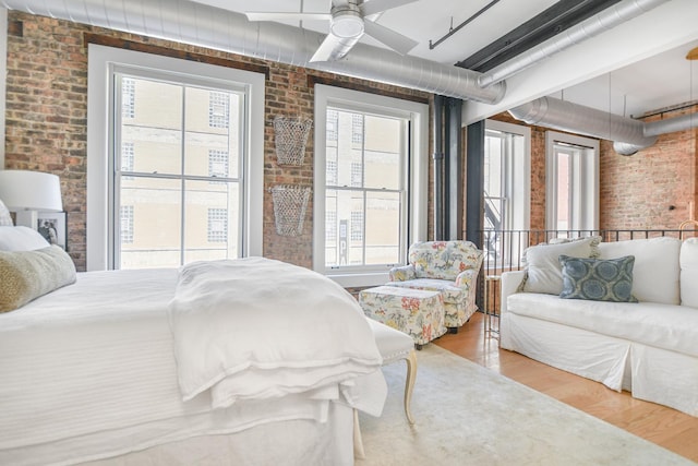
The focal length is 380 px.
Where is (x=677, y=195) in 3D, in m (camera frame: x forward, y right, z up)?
(5.81, 5.01, 0.56)

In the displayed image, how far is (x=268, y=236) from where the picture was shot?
421 centimetres

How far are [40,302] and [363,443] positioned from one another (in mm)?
1606

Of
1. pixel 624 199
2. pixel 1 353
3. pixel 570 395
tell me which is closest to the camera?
pixel 1 353

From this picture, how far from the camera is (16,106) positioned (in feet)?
10.7

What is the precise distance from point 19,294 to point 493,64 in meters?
4.54

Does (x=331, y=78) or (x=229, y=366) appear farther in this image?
(x=331, y=78)

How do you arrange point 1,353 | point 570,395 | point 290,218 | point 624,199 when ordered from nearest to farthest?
point 1,353 → point 570,395 → point 290,218 → point 624,199

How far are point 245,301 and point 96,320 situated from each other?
53 centimetres

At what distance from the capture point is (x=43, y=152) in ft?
11.0

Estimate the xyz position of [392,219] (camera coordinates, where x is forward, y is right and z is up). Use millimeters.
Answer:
(5102, 576, 175)

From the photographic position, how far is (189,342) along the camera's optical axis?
1.36 m

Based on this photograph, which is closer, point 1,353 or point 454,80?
point 1,353

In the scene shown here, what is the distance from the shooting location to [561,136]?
6270 mm

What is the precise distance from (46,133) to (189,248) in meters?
1.56

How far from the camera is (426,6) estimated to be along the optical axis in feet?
11.0

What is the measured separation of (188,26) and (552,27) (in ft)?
10.2

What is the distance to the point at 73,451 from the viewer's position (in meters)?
1.30

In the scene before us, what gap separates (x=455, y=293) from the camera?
3752mm

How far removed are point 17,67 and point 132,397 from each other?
136 inches

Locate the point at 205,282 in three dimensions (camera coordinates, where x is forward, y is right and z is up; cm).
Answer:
(177, -67, -23)

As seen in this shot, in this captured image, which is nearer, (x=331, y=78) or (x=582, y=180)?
(x=331, y=78)

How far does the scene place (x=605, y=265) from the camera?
2.97 meters
